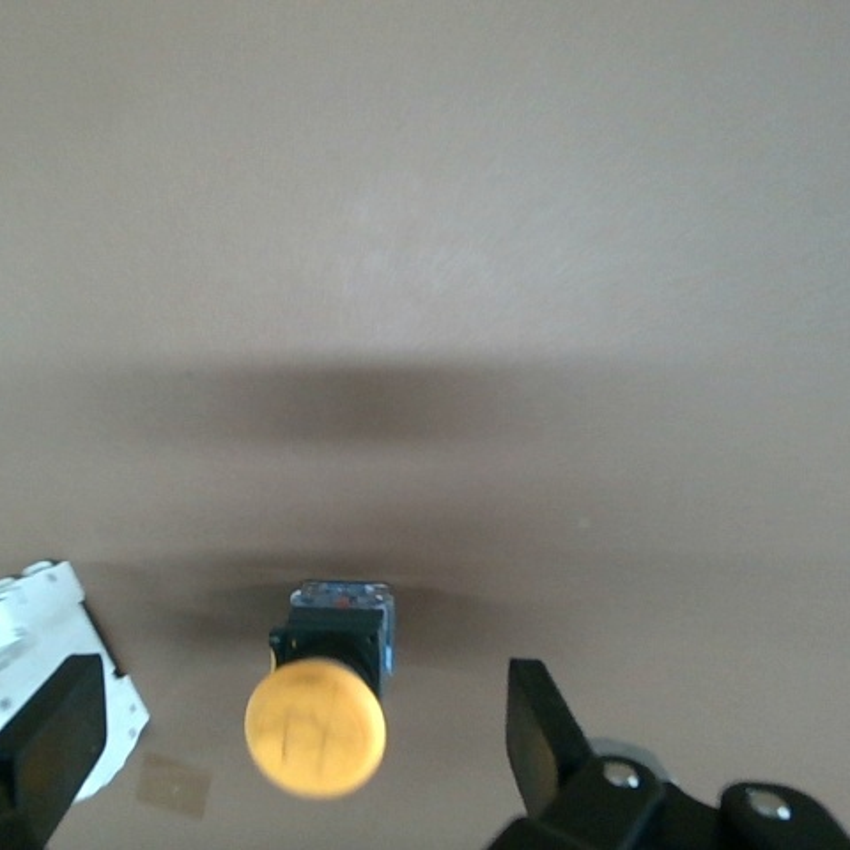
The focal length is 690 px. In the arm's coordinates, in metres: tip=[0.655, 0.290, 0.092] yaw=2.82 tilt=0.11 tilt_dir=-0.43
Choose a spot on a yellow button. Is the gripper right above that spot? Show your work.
Yellow button: at (312, 718)
Going straight down, the gripper lands at: (354, 559)
Offset right in the picture ≈ -0.003 m
Offset up in the picture ≈ -0.020 m
Picture right, in the arm's axes = (cos(yaw), sin(yaw)) = (cos(2.82), sin(2.82)) = (-0.949, 0.316)
Picture up, in the arm's axes = (-sin(yaw), cos(yaw)) = (-0.316, -0.949)
Move = offset right × picture right + offset up × picture up = -0.003 × (-0.949, 0.316) + (-0.020) × (-0.316, -0.949) = (0.009, 0.018) m
Target = tip + move = (0.655, 0.290) + (0.009, 0.018) = (0.664, 0.308) m
Distance to move = √(0.009² + 0.018²) = 0.02012 m
Lined up (within 0.02 m)? 0.02012 ≥ 0.02, so no
